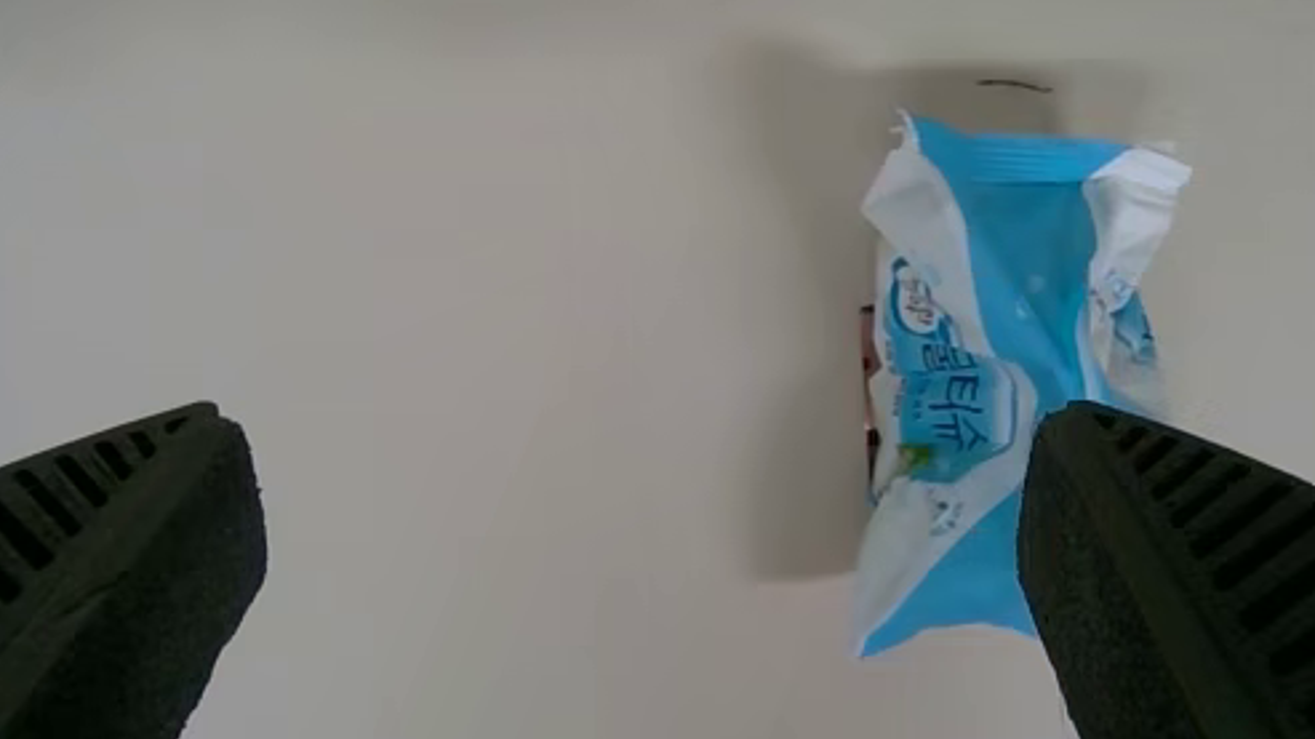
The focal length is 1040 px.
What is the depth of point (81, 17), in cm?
22.1
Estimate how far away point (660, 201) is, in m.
0.26
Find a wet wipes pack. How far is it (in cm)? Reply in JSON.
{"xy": [1020, 238], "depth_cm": 22.8}
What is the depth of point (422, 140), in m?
0.24
